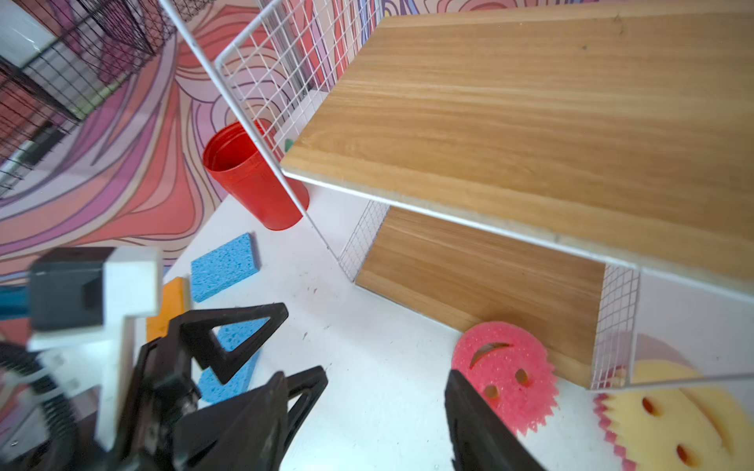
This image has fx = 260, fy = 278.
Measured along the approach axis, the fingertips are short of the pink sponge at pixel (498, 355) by 0.132 meters.
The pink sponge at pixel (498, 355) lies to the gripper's right.
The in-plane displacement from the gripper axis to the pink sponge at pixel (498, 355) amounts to 0.148 meters right and 0.146 meters down.
